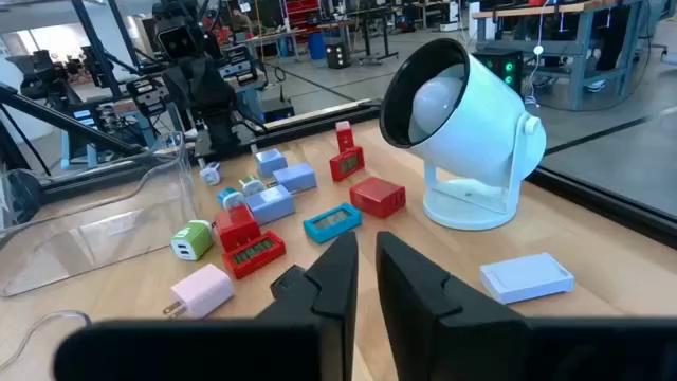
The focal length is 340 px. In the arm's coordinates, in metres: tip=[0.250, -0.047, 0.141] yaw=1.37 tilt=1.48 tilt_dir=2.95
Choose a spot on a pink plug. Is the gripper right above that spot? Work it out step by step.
Pink plug: at (200, 291)
Going straight down, the gripper lands: below the image
Error right in the image ≈ -0.160 m
Error up in the image ≈ 0.151 m
Image right, in the arm's axes = (cos(yaw), sin(yaw)) = (cos(1.37), sin(1.37)) = (0.199, 0.980)
Image up, in the arm's axes = (-sin(yaw), cos(yaw)) = (-0.980, 0.199)
Move = error right × image right + error up × image up = -0.160 × (0.199, 0.980) + 0.151 × (-0.980, 0.199) = (-0.180, -0.127) m
Goal = tip + move = (0.250, -0.047) + (-0.180, -0.127) = (0.070, -0.174) m
Distance to move = √((-0.180)² + (-0.127)²) = 0.220 m
Lined up (within 0.02 m)? 0.220 ≥ 0.02, so no
